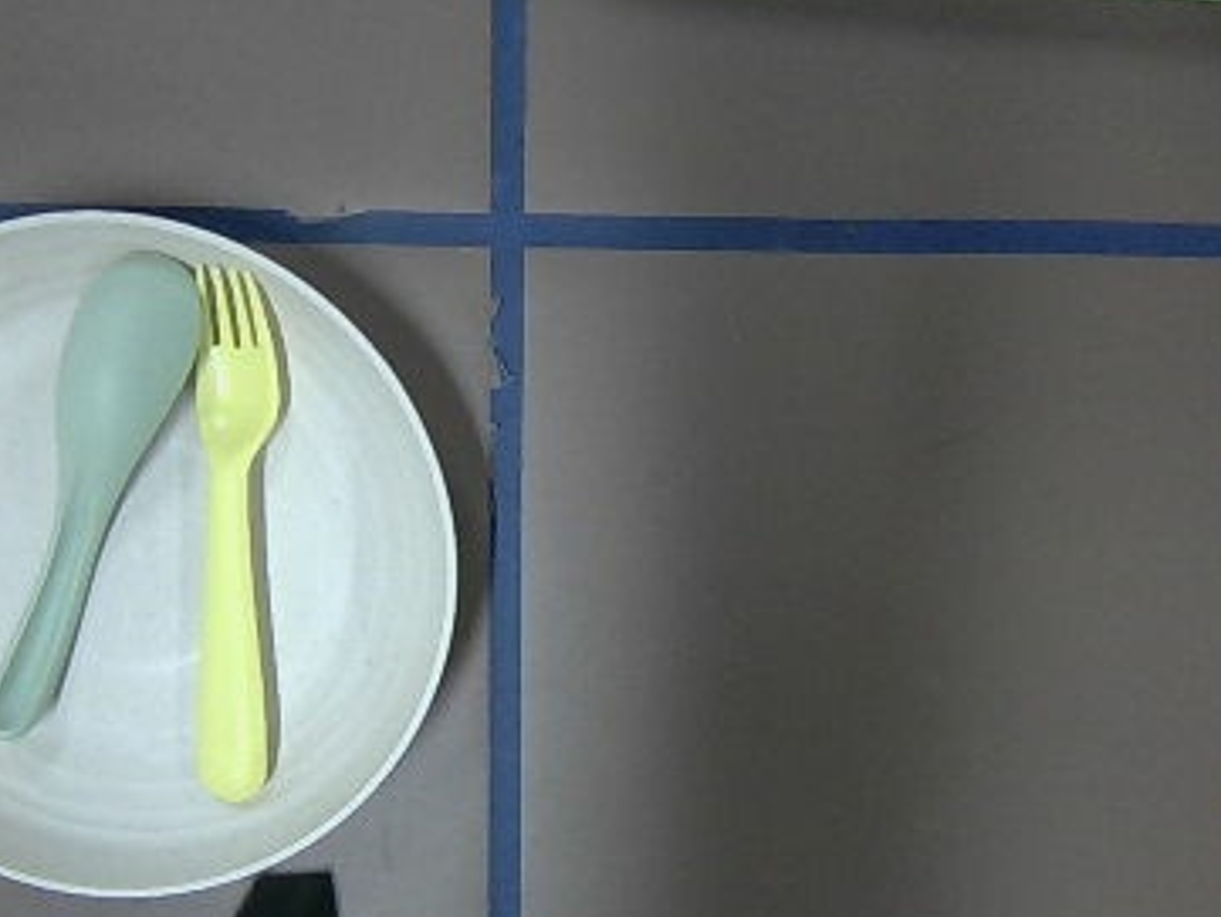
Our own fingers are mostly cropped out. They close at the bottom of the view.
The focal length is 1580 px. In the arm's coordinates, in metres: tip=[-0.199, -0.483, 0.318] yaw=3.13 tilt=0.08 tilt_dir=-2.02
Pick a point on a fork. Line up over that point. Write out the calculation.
Fork: at (238, 370)
Spot straight below the gripper: (724, 512)
Offset right in the image: about -0.140 m
Offset up in the image: about 0.045 m
Image right, in the arm's axes = (cos(yaw), sin(yaw)) = (cos(3.13), sin(3.13)) = (-1.000, 0.012)
Image up, in the arm's axes = (-sin(yaw), cos(yaw)) = (-0.012, -1.000)
Move = offset right * image right + offset up * image up = -0.140 * (-1.000, 0.012) + 0.045 * (-0.012, -1.000) = (0.139, -0.047) m
New position = tip + move = (-0.199, -0.483) + (0.139, -0.047) = (-0.060, -0.530) m
Length of the move = sqrt(0.139^2 + (-0.047)^2) = 0.147 m
Lined up already (within 0.02 m)? 0.147 >= 0.02, so no
